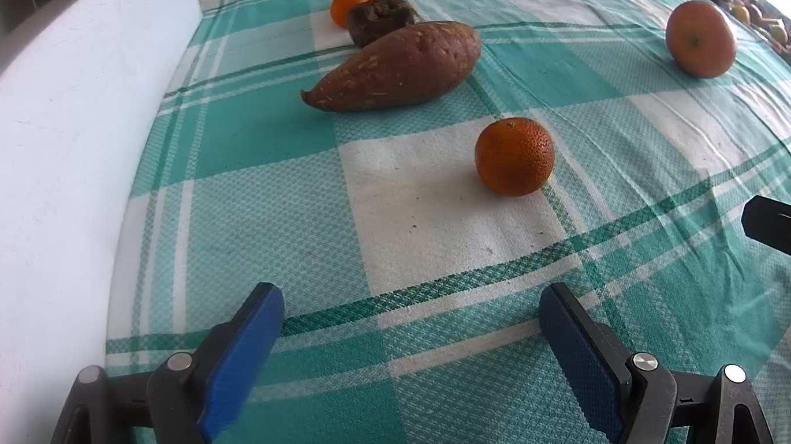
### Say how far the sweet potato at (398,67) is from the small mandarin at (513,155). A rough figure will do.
7 cm

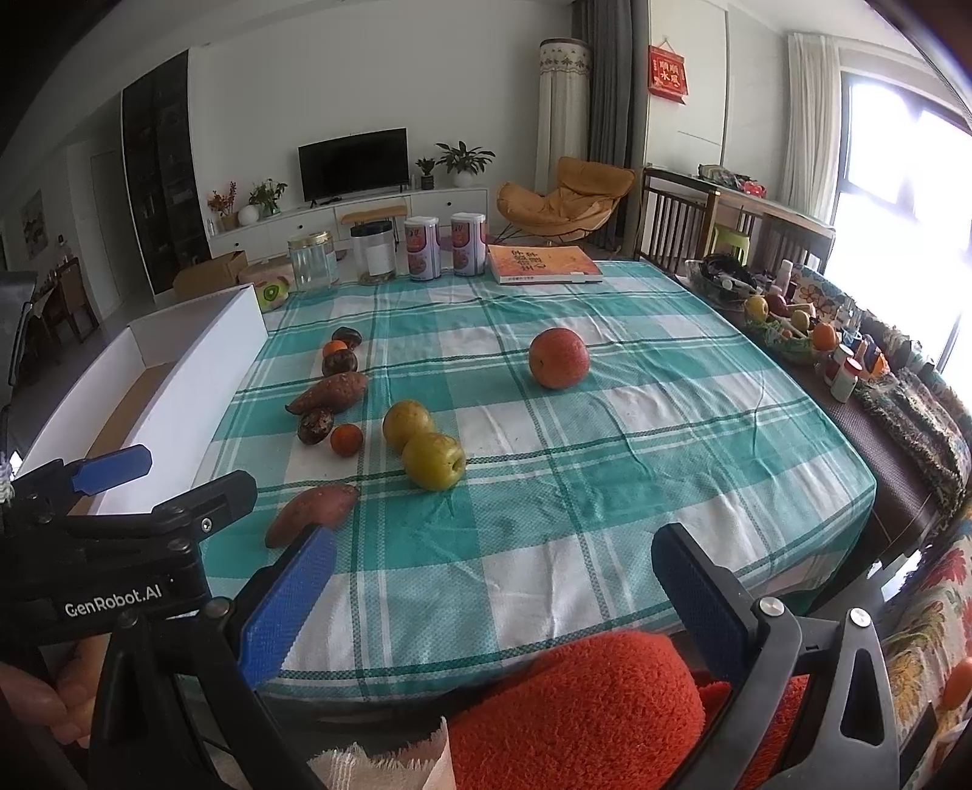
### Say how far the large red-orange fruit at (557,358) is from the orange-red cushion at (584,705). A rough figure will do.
32 cm

